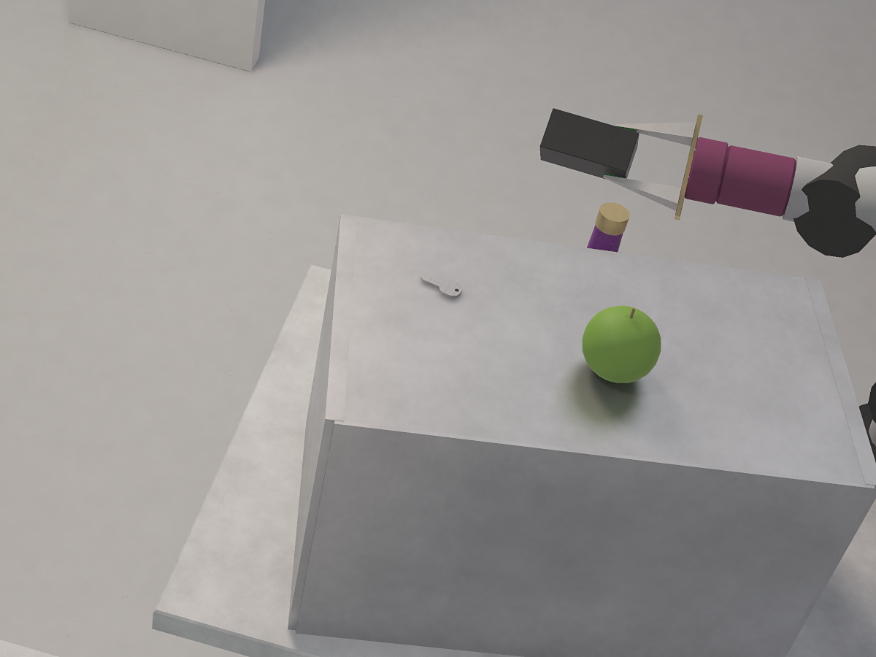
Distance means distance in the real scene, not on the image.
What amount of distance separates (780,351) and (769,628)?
258mm

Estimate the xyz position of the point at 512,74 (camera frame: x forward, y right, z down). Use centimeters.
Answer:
(369.0, 18.7, -64.1)

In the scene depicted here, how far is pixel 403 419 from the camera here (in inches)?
46.81

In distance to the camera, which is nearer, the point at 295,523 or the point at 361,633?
the point at 361,633

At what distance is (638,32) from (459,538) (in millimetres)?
2912

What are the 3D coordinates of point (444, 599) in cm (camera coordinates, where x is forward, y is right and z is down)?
(132.6, 0.6, 24.5)

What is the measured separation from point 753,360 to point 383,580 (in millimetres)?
386

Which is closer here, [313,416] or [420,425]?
[420,425]

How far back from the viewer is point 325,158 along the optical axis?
3.288m

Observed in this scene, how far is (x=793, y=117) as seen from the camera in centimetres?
377.4

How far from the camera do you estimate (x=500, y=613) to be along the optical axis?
1.340 metres

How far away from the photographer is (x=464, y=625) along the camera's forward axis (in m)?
1.352

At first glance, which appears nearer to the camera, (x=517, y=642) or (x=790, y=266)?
(x=517, y=642)

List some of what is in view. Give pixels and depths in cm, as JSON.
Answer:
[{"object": "box", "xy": [588, 145], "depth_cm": 169.4}]

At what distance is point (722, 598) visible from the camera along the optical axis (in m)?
1.326

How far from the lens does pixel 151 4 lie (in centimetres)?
342.4

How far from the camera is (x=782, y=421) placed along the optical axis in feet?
4.158

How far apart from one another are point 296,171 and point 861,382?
1290mm
